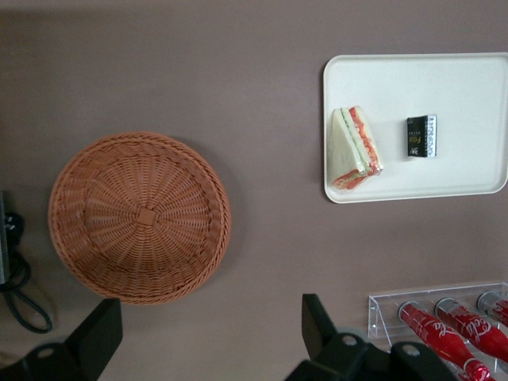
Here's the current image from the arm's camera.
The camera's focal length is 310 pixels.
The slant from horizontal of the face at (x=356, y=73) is 1°.
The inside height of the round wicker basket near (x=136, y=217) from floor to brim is 4.5 centimeters.
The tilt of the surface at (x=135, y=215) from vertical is 88°.
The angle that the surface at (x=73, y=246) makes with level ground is 61°.
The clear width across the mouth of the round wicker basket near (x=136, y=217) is 27.4 centimeters.
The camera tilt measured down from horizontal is 80°.
